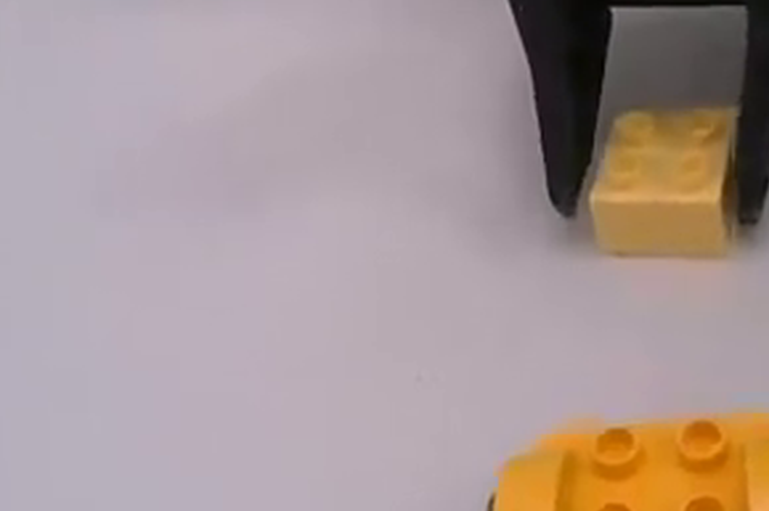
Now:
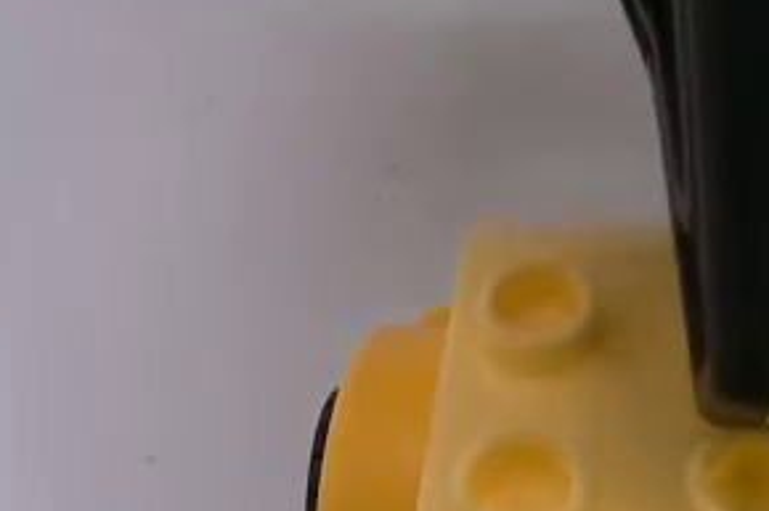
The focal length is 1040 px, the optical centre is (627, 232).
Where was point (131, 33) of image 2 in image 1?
[259, 286]
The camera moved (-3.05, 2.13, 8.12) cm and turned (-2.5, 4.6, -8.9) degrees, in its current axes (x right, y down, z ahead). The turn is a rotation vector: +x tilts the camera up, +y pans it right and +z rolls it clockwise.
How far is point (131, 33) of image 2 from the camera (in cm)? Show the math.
Match in image 1: (259, 286)
Lens distortion: small
Corrected for the turn = (259, 286) rotated by (2.5, -4.6, 8.9) degrees = (162, 176)
Parallax in y = 176 - 33 = 143 px
Pixels from centre = 176 - 232 = -56 px
Depth = (focal length × move down - pixels from centre × move ahead) / parallax = (1040 × 2.13 - (-56) × 8.12) / 143 = (2215.2 - (-454.72)) / 143 = 2669.92 / 143 = 18.7 cm
